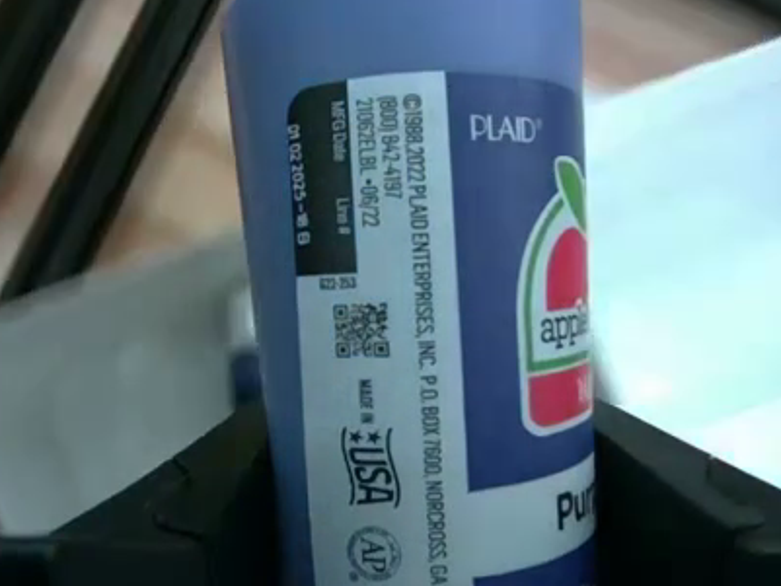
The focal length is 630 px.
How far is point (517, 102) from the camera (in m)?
0.065
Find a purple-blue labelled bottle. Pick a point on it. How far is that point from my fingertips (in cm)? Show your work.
Where the fingertips would meet: pixel (424, 405), depth ≈ 11.0 cm
Purple-blue labelled bottle: pixel (406, 36), depth ≈ 6.3 cm
Ahead = object depth − fingertip depth = 6.3 − 11.0 = -4.7 cm
Right of the fingertips ≈ -0.6 cm
Down from the fingertips ≈ -4.5 cm
Straight-line distance = √(ahead² + right² + down²) = √((-4.7)² + (-0.6)² + (-4.5)²) = 6.5 cm
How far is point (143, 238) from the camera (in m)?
0.264
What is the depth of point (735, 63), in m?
0.211
